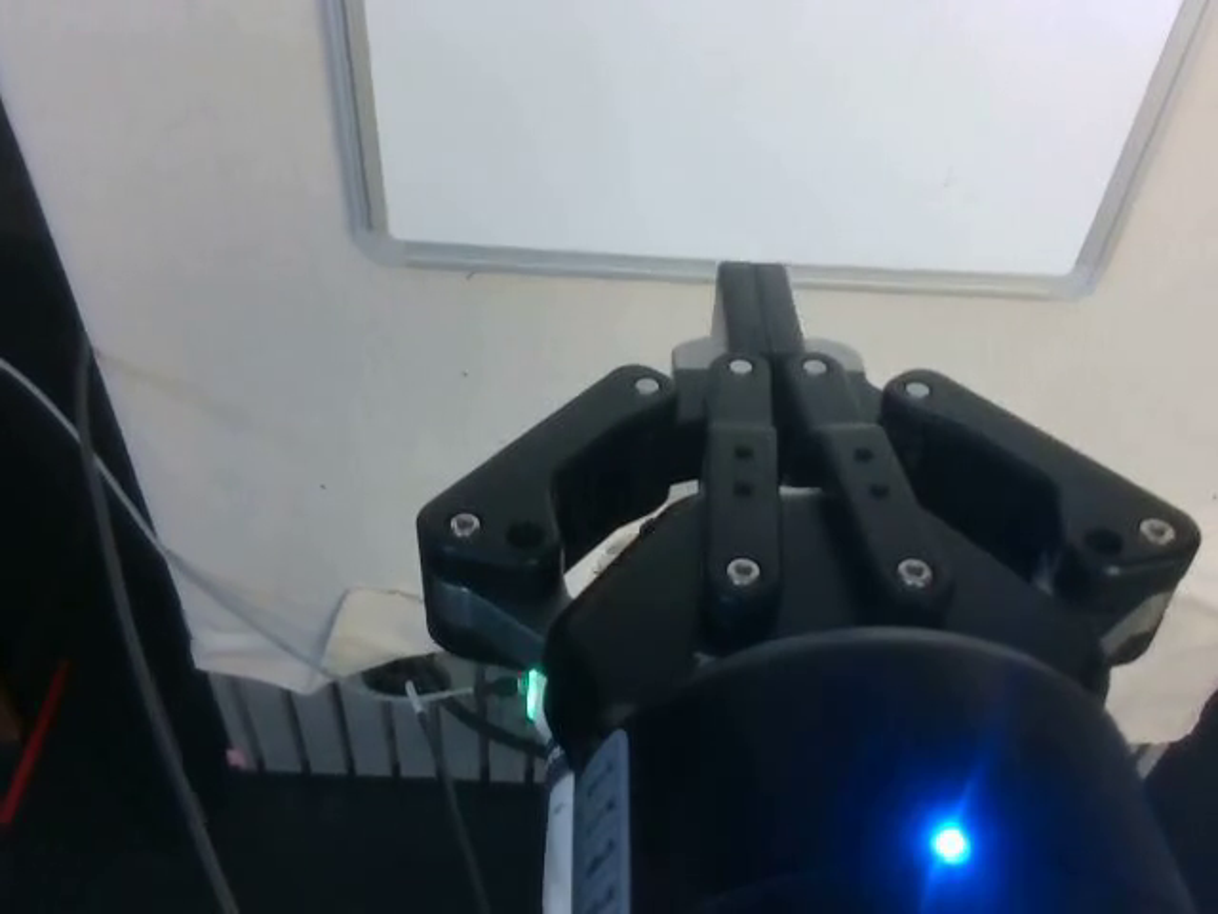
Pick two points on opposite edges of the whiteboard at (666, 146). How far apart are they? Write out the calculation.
Real span ≈ 39.2 cm
Opposite edges: (351, 146), (1148, 146)
Apparent span = 1148 − 351 = 797 px
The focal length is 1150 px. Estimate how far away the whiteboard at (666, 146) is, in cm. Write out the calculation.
Distance from the camera = focal length × real span / apparent span = 1150 × 39.2 / 797 = 56.6 cm
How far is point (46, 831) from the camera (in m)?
1.021
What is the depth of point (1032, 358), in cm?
67.5
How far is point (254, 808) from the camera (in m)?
1.054
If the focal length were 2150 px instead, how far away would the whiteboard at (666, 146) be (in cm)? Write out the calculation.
Distance from the camera = focal length × real span / apparent span = 2150 × 39.2 / 797 = 105.7 cm
